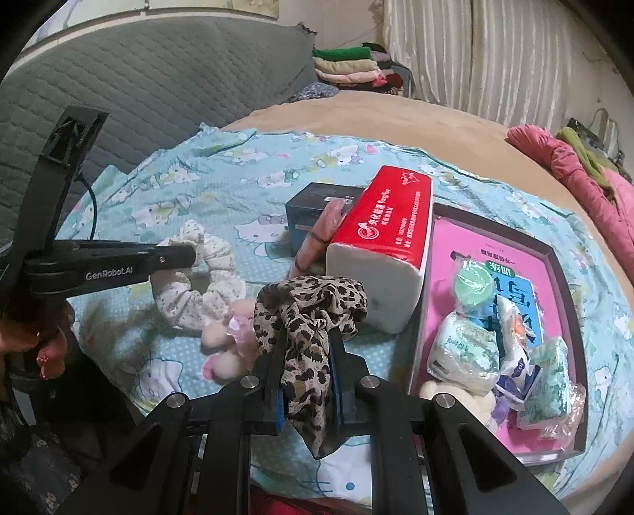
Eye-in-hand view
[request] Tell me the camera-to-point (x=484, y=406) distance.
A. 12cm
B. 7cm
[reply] A
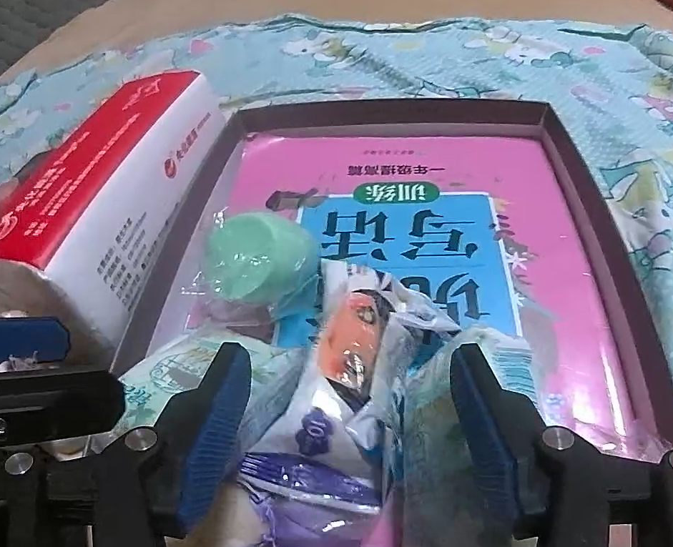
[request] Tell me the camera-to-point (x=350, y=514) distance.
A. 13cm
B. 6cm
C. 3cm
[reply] A
